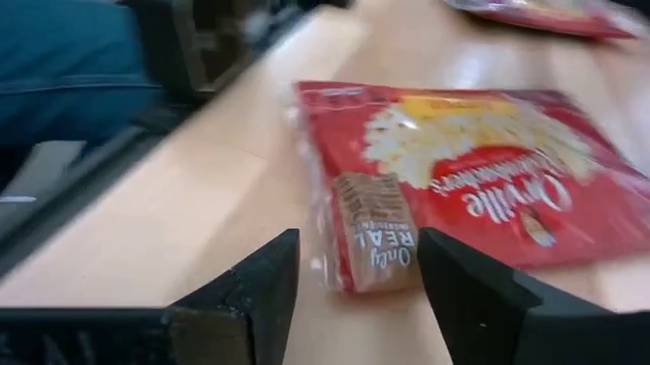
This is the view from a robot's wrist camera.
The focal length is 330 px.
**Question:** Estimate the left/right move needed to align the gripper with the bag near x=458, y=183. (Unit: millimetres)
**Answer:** Around 41 millimetres right.

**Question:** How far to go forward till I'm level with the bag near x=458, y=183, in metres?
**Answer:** Close to 0.023 metres.

